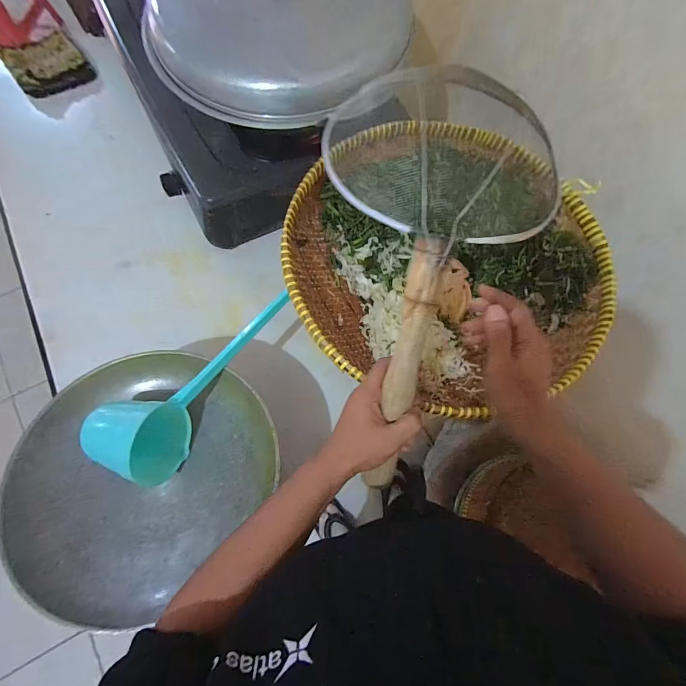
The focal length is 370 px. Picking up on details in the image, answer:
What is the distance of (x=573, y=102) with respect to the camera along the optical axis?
637 millimetres

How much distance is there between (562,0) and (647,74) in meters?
0.18

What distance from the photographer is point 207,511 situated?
0.47m

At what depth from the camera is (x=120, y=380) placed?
0.51m

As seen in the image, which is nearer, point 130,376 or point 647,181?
point 130,376

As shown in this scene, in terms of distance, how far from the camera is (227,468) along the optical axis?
0.48 m

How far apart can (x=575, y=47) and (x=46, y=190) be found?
3.218ft

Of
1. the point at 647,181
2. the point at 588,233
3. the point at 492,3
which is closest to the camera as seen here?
the point at 588,233

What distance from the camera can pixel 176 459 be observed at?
0.48 meters

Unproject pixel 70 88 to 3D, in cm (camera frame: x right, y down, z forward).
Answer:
(-61.0, -56.5, 86.7)

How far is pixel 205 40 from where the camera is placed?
0.48 meters

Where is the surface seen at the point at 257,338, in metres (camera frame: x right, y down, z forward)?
(-0.148, -0.005, 0.643)

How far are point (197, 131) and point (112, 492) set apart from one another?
1.848 ft

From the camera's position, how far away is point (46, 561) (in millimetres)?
413

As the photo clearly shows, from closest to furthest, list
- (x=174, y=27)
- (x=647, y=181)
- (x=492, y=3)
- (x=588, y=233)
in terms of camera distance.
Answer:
(x=174, y=27), (x=588, y=233), (x=647, y=181), (x=492, y=3)

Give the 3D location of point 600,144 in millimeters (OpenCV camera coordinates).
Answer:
(437, -332, 633)

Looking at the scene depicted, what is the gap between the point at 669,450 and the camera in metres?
0.76

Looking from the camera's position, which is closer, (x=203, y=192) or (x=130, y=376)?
(x=130, y=376)

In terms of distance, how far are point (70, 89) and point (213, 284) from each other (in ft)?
1.99

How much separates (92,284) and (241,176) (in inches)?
13.67

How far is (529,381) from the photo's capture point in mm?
302

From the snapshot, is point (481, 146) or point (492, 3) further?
point (492, 3)

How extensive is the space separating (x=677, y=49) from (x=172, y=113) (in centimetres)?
74.2
